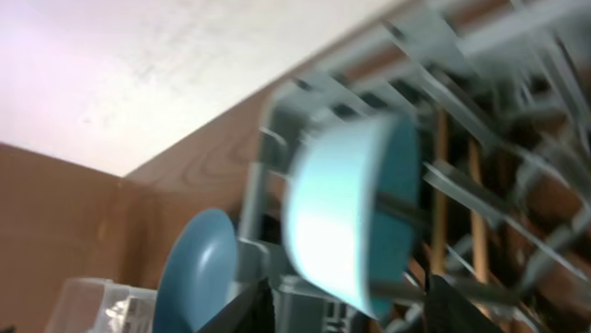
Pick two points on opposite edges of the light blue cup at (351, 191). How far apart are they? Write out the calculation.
Real size ~ 9.4 cm
Edges: (341, 298), (359, 120)
Apparent size = sqrt((359 - 341)**2 + (298 - 120)**2) = 179 px
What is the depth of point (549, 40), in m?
0.204
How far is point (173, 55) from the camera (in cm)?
51.0
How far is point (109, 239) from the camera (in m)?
0.952
